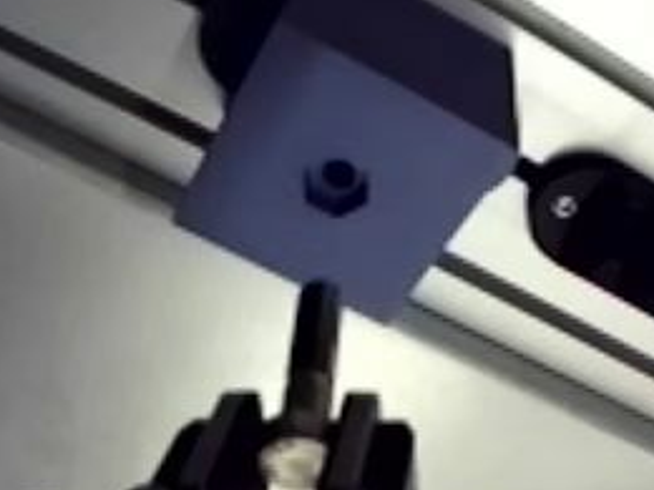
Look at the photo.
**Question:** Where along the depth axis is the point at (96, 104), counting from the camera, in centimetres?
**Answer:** Maybe 35.1 cm.

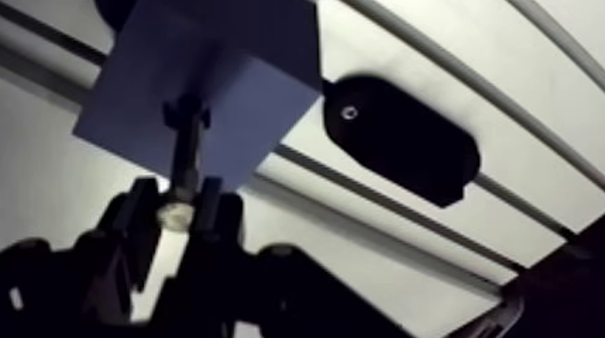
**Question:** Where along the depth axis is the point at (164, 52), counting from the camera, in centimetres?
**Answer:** Maybe 18.3 cm.

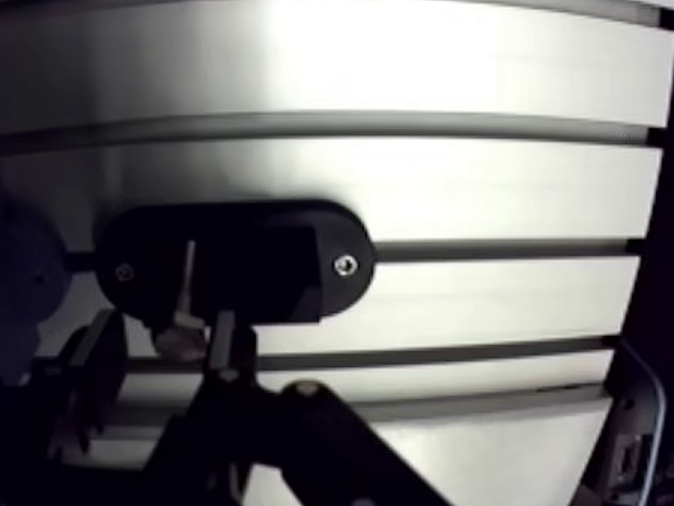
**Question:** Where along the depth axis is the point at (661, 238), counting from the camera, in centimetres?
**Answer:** Maybe 136.5 cm.

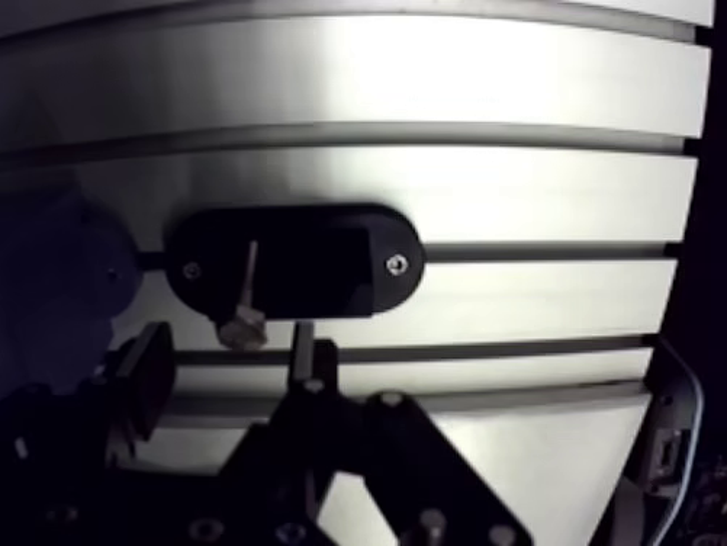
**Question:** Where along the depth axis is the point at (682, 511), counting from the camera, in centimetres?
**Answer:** Maybe 162.0 cm.

